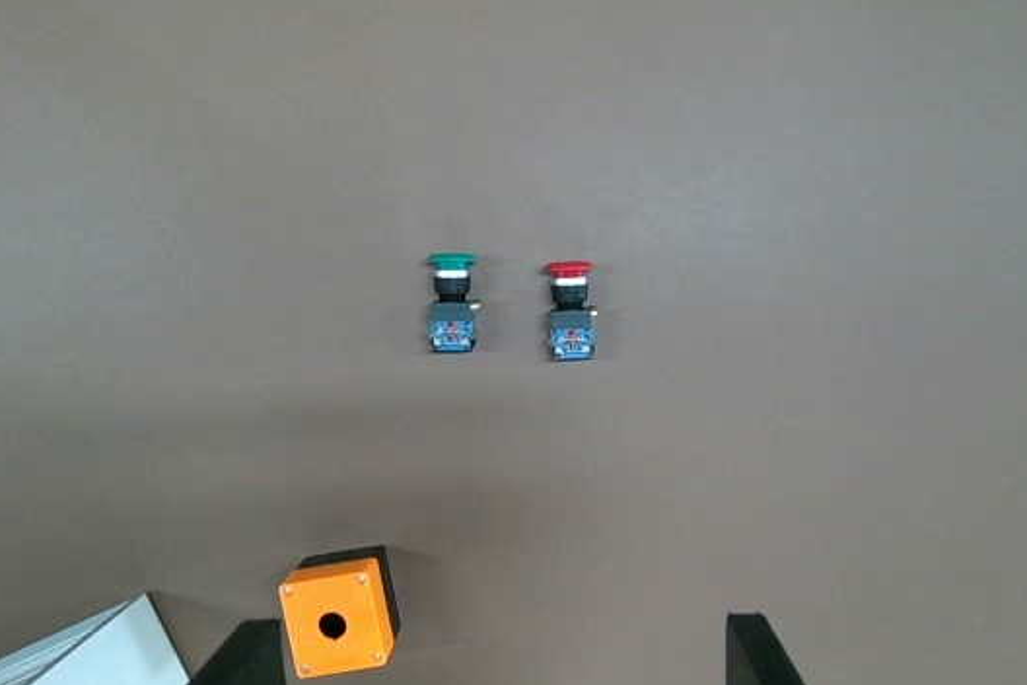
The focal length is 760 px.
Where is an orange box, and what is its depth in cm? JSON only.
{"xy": [341, 613], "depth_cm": 58.9}
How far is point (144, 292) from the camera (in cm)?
62.7
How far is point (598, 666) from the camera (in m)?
0.659
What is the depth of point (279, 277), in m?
0.626
